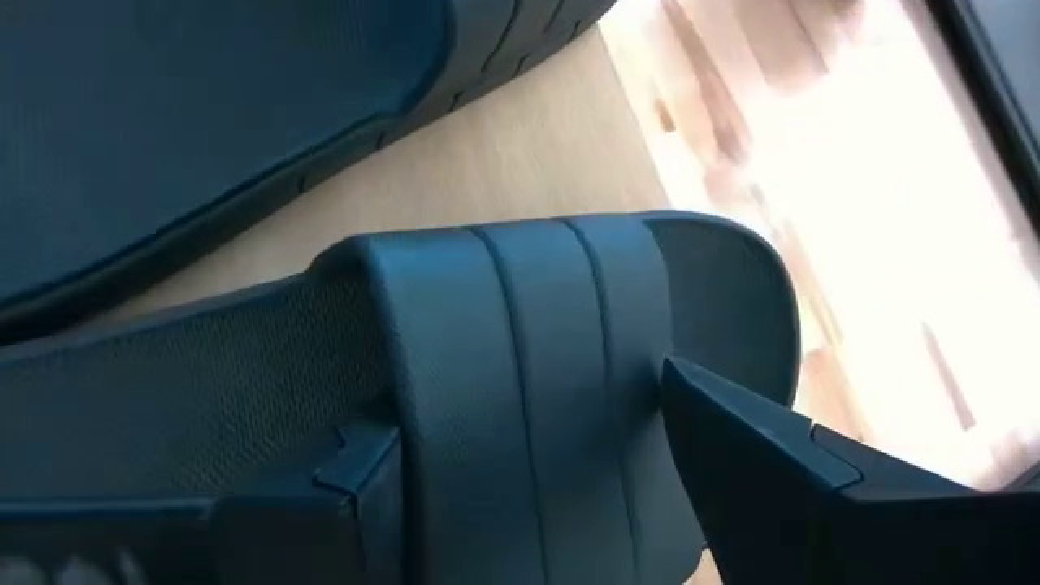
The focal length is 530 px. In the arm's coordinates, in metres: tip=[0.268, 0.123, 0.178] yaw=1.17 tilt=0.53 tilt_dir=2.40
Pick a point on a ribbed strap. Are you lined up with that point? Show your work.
Ribbed strap: pixel (537, 358)
Where the gripper would land: (566, 379)
Error right in the picture ≈ -0.010 m
Error up in the picture ≈ 0.005 m
Picture right, in the arm's axes = (cos(yaw), sin(yaw)) = (cos(1.17), sin(1.17)) = (0.390, 0.921)
Picture up, in the arm's axes = (-sin(yaw), cos(yaw)) = (-0.921, 0.390)
Move = error right * picture right + error up * picture up = -0.010 * (0.390, 0.921) + 0.005 * (-0.921, 0.390) = (-0.009, -0.007) m
New position = tip + move = (0.268, 0.123) + (-0.009, -0.007) = (0.259, 0.116) m
Distance to move = sqrt((-0.009)^2 + (-0.007)^2) = 0.011 m
Lined up (within 0.02 m)? 0.011 < 0.02, so yes
